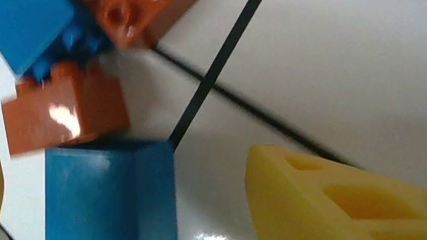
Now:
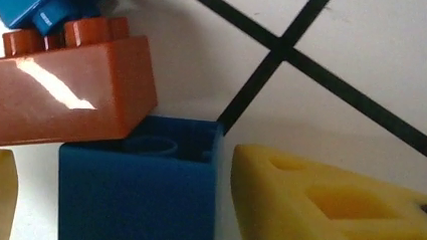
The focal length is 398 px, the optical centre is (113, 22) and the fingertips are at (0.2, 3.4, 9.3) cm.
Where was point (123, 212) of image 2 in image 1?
[85, 190]
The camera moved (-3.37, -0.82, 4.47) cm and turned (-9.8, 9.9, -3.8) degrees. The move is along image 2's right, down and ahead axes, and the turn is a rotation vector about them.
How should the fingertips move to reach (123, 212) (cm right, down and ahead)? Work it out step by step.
Match in image 1: (85, 190)
Lens distortion: small
Corrected for the turn = (85, 190) rotated by (9.8, -9.9, 3.8) degrees = (9, 114)
Parallax in x = 9 − 123 = -114 px
Pixels from centre = 9 − 113 = -104 px
Depth = (focal length × move right − pixels from centre × move ahead) / parallax = (398 × (-3.37) − (-104) × 4.47) / (-114) = (-1341.26 − (-464.88)) / (-114) = -876.38 / (-114) = 7.7 cm
Right of the camera = (x − centre x) × depth / focal length = (123 − 113) × 7.7 / 398 = 0.2 cm
Down from the camera = (y − centre y) × depth / focal length = (212 − 22) × 7.7 / 398 = 3.7 cm
From the fingertips = (right, down, depth) − fingertips = (0.2, 3.7, 7.7) − (0.2, 3.4, 9.3) = (0.0, 0.3, -1.6) cm
Is that point where the fingertips would close? yes
